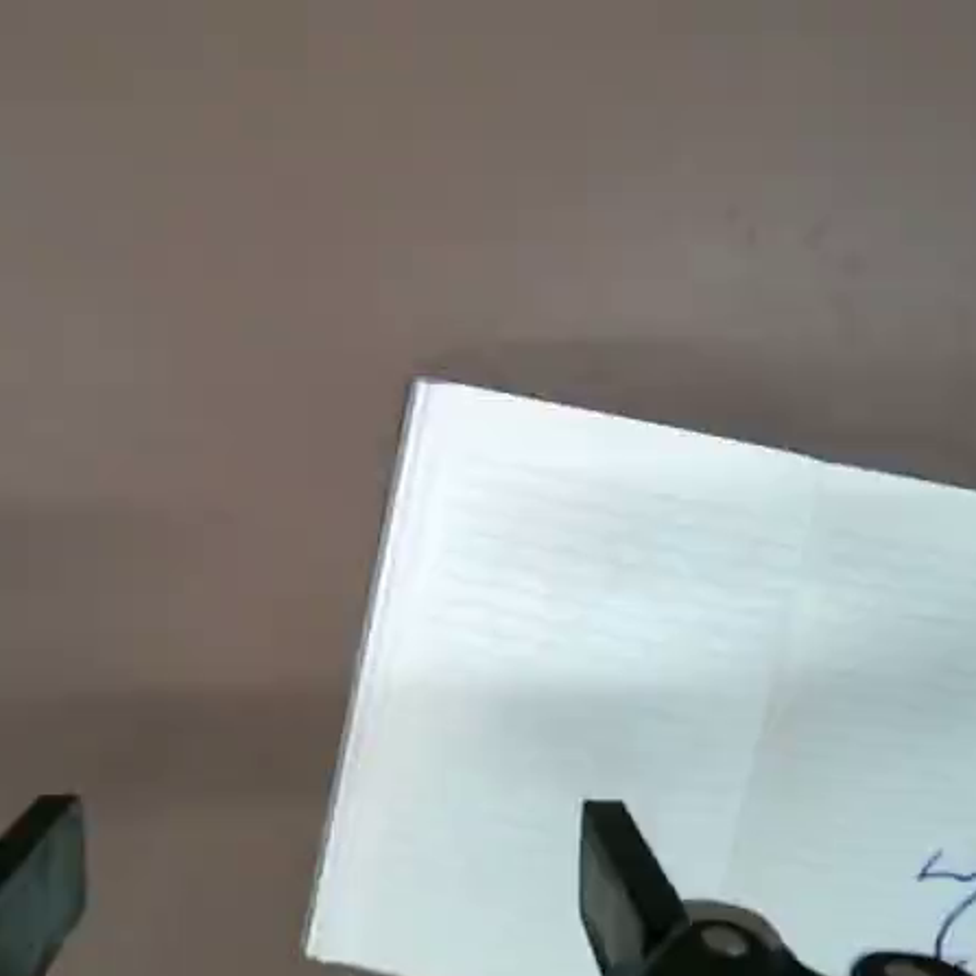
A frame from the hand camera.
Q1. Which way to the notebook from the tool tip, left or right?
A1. right

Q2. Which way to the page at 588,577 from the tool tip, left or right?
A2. right

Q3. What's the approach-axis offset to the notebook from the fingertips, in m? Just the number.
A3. 0.144

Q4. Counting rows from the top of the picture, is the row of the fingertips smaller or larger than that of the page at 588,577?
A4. larger

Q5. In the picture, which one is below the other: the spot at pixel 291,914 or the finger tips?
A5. the spot at pixel 291,914

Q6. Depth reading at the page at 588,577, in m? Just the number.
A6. 0.289

